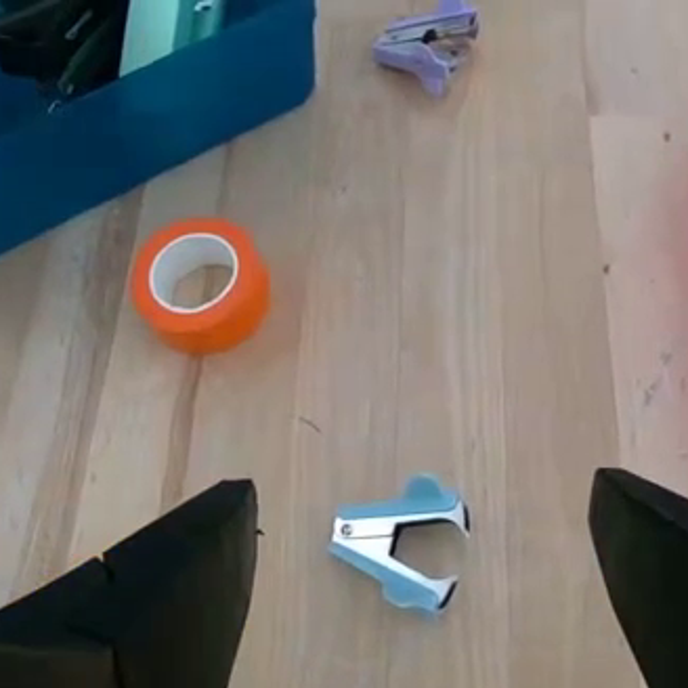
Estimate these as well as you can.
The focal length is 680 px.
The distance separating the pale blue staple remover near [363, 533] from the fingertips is 16.5 cm.
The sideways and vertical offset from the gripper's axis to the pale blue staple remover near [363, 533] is 0.8 cm to the left and 9.5 cm down.
